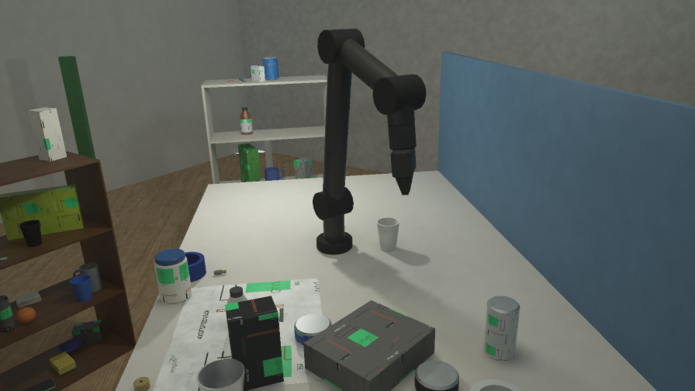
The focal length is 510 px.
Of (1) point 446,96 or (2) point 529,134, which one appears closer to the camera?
(2) point 529,134

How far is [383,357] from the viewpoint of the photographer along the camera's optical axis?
0.99 meters

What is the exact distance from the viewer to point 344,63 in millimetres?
1309

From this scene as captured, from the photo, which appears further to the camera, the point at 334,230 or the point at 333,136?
the point at 334,230

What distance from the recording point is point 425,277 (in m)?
1.41

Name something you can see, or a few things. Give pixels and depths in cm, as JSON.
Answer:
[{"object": "gear", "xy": [142, 384], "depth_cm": 100.5}, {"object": "cup", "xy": [388, 233], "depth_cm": 153.9}, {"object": "jar", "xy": [172, 276], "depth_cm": 128.4}, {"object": "can", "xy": [310, 326], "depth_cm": 114.2}]

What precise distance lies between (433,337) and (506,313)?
0.16m

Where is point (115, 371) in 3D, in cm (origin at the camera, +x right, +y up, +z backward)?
(-99.2, -75.6, -217.8)

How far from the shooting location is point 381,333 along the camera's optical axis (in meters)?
1.06

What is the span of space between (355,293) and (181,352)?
0.45 m

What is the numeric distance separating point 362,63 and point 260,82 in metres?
1.33

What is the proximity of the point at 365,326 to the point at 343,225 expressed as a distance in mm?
520

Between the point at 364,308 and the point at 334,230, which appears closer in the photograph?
the point at 364,308

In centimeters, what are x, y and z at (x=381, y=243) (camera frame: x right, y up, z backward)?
(10.4, -15.0, -156.8)

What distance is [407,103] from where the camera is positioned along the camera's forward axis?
1.18 m

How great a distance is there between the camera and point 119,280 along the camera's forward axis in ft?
7.33

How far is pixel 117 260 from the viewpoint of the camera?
2186mm

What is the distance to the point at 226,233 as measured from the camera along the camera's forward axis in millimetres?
1740
